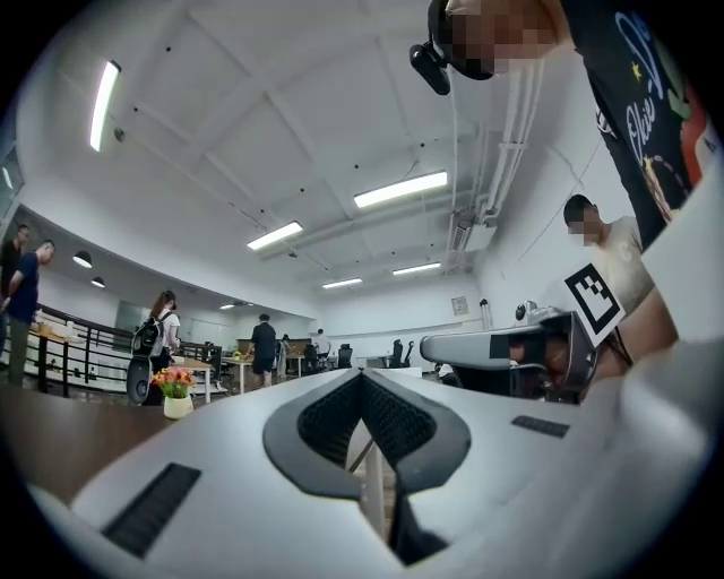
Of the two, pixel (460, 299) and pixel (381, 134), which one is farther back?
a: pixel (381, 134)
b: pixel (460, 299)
b: pixel (460, 299)
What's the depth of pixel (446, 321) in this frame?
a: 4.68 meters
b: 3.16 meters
a: 4.68 meters
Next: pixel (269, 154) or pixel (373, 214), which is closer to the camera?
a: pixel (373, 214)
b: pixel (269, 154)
b: pixel (269, 154)
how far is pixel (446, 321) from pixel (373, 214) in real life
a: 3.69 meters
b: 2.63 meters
a: 3.69 meters
